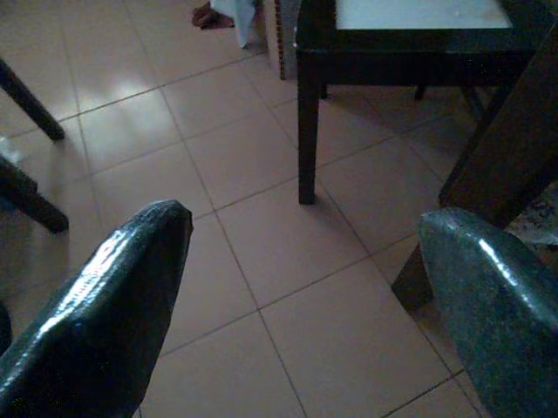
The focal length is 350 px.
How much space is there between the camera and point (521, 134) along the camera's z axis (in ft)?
1.043

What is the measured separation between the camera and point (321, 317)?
736 mm

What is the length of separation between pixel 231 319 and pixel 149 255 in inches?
28.34

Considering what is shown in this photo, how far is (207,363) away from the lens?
2.310 feet

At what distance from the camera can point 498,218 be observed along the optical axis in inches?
15.45

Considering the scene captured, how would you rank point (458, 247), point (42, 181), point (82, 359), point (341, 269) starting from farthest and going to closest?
point (42, 181) → point (341, 269) → point (458, 247) → point (82, 359)

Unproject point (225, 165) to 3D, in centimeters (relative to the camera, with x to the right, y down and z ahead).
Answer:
(-14.6, -10.0, 96.3)

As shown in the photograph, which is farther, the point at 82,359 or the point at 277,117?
the point at 277,117

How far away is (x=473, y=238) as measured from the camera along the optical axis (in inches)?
2.99

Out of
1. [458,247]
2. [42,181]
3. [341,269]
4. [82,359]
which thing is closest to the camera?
[82,359]

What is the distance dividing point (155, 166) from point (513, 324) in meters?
1.001

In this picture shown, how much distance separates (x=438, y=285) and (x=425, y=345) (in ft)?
2.272

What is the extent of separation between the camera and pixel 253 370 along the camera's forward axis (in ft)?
2.267

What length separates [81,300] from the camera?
0.058 meters

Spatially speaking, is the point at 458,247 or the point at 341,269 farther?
the point at 341,269

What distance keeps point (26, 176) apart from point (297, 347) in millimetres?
838

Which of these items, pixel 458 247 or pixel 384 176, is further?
pixel 384 176

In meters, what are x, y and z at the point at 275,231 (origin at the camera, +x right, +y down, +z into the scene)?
(-0.008, 0.068, 0.851)

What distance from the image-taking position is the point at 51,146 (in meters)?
1.056

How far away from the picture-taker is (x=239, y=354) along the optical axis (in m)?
0.709

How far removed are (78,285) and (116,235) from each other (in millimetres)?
14

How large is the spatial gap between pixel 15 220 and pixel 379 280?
0.922m

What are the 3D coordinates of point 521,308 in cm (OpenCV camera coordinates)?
(4.2, 1.8, 6.1)
